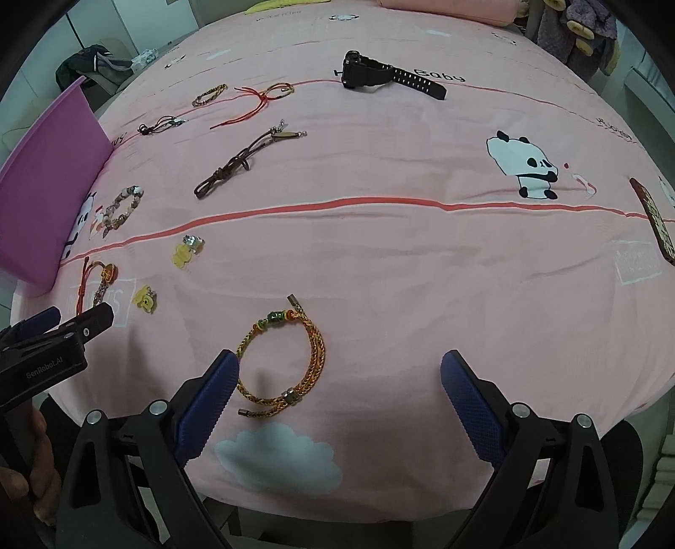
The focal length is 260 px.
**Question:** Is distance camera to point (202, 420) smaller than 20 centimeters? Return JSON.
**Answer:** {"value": true}

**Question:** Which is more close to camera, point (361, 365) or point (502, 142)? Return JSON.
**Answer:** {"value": "point (361, 365)"}

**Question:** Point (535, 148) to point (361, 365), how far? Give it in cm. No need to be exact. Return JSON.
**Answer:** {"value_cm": 30}

